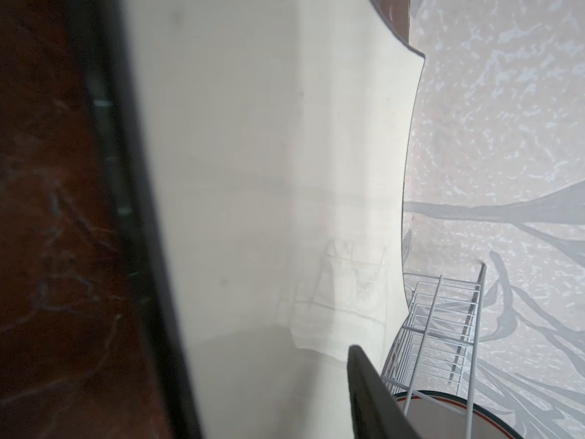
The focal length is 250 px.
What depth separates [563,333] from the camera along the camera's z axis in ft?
1.17

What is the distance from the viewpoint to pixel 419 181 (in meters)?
0.38

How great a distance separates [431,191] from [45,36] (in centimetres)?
41.8

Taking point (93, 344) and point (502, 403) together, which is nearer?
point (93, 344)

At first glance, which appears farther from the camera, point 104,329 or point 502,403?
point 502,403

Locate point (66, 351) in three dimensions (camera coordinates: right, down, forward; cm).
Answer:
(-6.3, 3.4, 7.2)

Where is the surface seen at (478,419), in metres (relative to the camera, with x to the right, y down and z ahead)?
(0.171, 0.172, 0.218)

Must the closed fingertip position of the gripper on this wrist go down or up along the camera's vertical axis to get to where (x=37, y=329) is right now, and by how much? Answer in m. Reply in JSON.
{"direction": "up", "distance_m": 0.024}

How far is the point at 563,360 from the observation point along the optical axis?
0.37 metres

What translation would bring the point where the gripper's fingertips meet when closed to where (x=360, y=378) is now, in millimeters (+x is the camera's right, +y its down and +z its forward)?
(16, -6, -21)

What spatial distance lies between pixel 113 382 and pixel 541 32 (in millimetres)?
419

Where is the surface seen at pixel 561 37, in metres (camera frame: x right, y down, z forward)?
(0.271, -0.171, 0.232)

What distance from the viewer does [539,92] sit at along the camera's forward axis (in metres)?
0.26

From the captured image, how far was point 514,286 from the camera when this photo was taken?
1.204ft

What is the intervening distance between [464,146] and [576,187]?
0.13 metres

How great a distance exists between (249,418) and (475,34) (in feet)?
1.27

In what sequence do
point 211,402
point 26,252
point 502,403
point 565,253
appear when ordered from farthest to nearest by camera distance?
point 502,403, point 565,253, point 211,402, point 26,252

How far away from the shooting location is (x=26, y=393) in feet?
0.22

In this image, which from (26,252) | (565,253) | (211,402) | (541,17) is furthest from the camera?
(565,253)

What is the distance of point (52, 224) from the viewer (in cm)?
6.5

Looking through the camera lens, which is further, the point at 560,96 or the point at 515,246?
the point at 515,246

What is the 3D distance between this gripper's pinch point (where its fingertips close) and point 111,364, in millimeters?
63

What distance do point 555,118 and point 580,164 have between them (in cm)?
5.9

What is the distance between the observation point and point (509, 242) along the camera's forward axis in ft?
1.13

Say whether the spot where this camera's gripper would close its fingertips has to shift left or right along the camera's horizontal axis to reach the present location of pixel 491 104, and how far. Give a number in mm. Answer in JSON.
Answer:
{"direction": "right", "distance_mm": 240}

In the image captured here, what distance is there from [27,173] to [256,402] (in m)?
0.12

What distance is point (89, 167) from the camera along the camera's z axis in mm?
68
